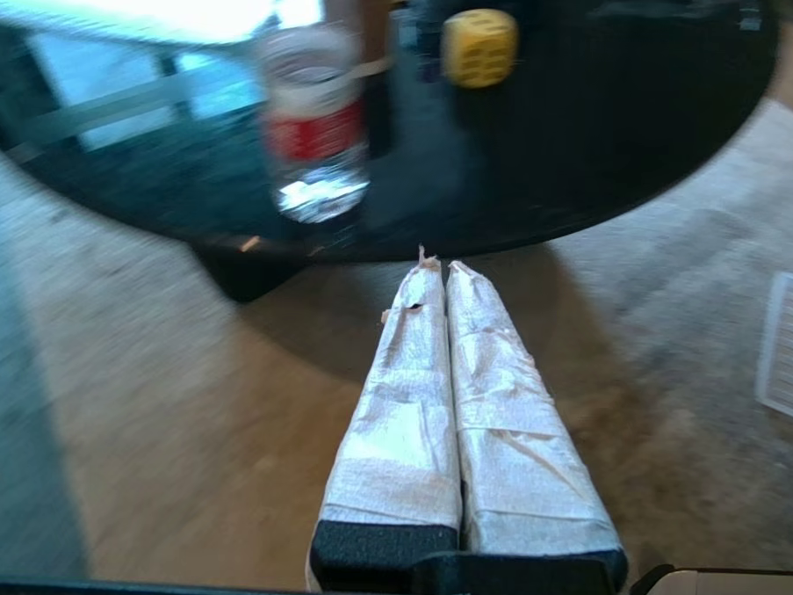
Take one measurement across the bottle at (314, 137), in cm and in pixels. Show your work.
Physical size ≈ 13.5 cm
Endpoints: (308, 23), (319, 221)
Apparent size = sqrt((319 - 308)^2 + (221 - 23)^2) = 198 px
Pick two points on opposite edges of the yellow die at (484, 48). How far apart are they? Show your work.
Physical size ≈ 6.6 cm
Endpoints: (442, 48), (516, 48)
Apparent size = 516 - 442 = 74 px
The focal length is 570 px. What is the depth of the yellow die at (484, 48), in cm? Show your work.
Distance from the camera = focal length * physical size / apparent size = 570 * 6.6 / 74 = 50.8 cm
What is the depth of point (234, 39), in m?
0.583
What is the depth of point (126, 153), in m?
0.479
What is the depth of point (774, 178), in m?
1.078
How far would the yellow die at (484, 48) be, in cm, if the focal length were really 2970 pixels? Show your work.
Distance from the camera = focal length * physical size / apparent size = 2970 * 6.6 / 74 = 264.9 cm
